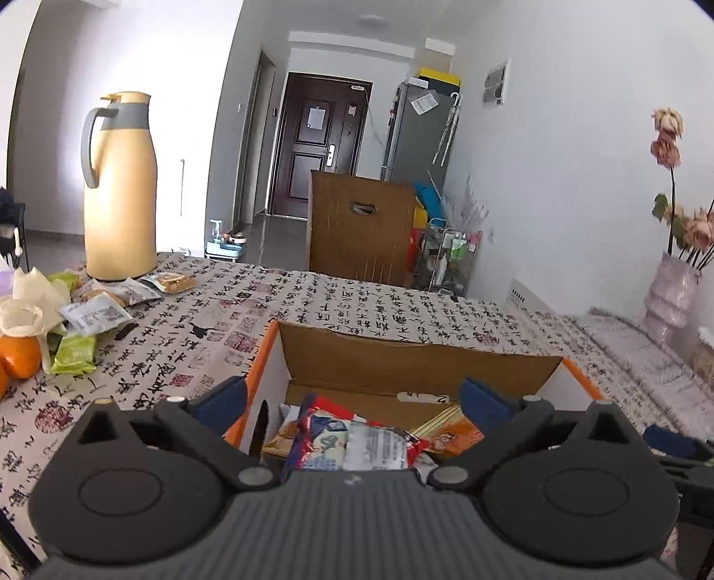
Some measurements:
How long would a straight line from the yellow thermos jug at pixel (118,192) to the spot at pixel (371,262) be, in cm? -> 89.5 cm
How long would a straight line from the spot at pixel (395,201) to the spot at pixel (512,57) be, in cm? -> 154.9 cm
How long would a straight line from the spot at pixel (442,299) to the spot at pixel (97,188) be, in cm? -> 64.6 cm
